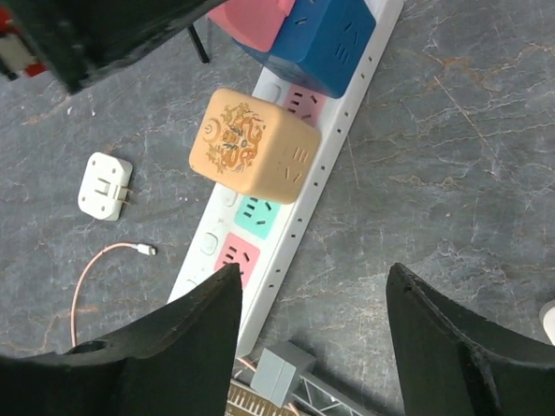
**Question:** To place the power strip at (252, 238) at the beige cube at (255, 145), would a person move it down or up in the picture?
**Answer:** Up

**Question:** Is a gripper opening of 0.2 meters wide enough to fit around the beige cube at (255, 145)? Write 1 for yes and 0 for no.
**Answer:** 1

